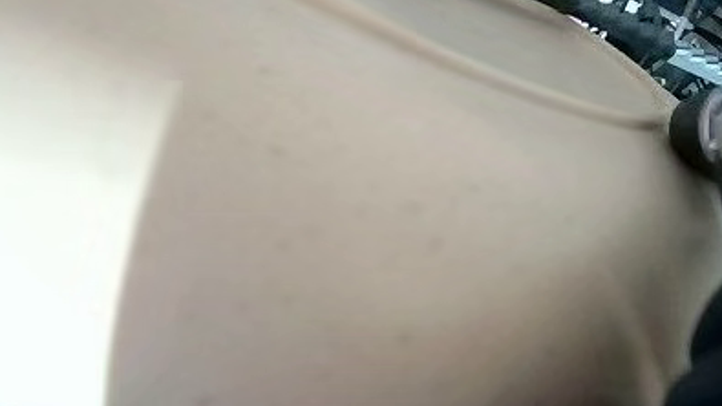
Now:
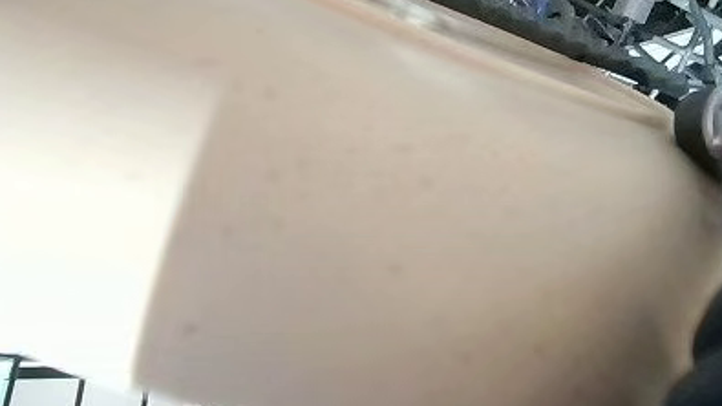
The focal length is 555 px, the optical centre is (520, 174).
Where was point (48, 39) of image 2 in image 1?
out of view
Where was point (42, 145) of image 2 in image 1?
out of view
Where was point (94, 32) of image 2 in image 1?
out of view
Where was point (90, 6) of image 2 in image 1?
out of view
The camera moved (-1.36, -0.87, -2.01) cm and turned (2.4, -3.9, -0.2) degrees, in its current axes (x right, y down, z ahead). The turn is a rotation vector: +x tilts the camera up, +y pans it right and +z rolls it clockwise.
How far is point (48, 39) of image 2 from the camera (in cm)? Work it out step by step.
Match in image 1: out of view, so can't triangulate
Depth by eye ≈ 6.0 cm
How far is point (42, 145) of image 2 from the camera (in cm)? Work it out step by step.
Match in image 1: out of view, so can't triangulate
Depth by eye ≈ 5.8 cm
